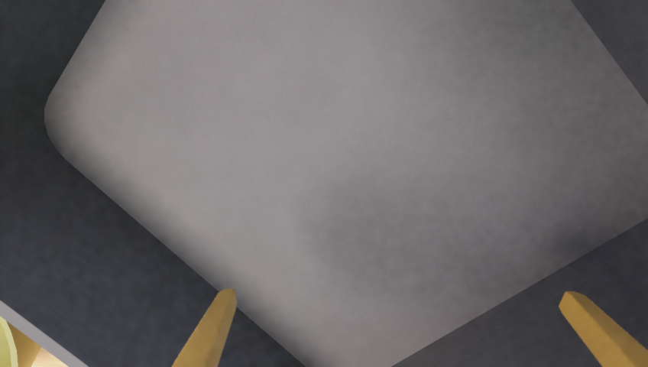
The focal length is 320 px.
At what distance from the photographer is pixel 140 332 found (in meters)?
0.12

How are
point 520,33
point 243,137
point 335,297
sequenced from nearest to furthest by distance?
point 520,33, point 243,137, point 335,297

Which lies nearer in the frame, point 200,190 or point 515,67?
point 515,67

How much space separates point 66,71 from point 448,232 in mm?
163

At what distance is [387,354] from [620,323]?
0.09 meters

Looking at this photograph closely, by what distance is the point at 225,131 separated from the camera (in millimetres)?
127

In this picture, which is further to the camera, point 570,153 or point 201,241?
point 201,241

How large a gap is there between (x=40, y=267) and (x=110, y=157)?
0.05m

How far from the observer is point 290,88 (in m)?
0.12

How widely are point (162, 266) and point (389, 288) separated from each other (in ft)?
0.33

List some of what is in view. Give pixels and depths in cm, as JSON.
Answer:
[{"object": "bin", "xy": [323, 178], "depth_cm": 12.8}]

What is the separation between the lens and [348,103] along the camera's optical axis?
117mm

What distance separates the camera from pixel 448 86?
111mm

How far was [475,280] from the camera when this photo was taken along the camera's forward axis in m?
0.14

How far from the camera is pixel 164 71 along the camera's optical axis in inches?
4.80

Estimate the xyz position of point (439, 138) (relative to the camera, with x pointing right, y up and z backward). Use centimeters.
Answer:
(4.2, 1.6, -11.7)

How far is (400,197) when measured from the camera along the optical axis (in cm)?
12.7

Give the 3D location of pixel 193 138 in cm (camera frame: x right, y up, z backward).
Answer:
(-5.2, 1.8, -13.0)
